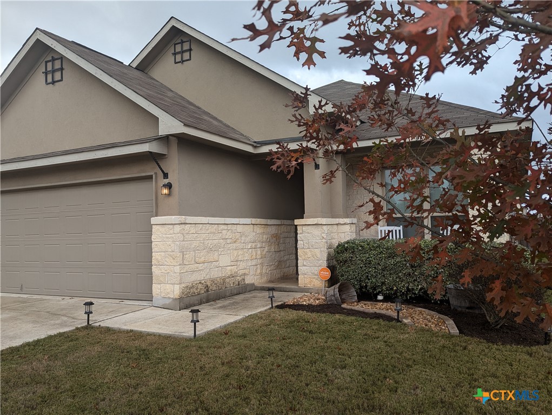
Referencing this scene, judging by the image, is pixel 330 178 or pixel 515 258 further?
pixel 330 178

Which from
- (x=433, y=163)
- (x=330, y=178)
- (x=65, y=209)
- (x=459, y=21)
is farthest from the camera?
(x=65, y=209)

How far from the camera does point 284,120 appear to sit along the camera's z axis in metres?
10.2

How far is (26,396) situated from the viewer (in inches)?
171

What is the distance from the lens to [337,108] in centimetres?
406

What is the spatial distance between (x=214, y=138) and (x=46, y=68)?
15.0 feet

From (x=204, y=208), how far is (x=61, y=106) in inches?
164

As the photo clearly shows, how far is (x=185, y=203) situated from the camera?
850 cm

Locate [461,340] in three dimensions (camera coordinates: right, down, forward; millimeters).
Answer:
(2541, 1821, 5809)

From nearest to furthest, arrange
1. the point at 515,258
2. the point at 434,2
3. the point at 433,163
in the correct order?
the point at 434,2
the point at 515,258
the point at 433,163

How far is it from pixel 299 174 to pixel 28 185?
711 cm

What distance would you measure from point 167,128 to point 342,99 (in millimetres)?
5987

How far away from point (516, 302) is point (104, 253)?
8780mm

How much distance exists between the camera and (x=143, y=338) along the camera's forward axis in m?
6.17

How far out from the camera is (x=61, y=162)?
30.1ft

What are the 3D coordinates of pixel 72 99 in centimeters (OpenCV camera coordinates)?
(-457, -244, 956)

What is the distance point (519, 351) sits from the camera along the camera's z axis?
5.46 metres

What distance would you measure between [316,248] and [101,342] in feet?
16.2

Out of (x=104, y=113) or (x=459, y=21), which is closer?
(x=459, y=21)

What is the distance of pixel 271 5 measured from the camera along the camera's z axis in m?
1.80

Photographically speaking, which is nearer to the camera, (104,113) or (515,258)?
(515,258)

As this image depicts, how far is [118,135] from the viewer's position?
8.98 meters

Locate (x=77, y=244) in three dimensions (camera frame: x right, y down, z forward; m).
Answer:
(-4.55, 0.85, 9.72)
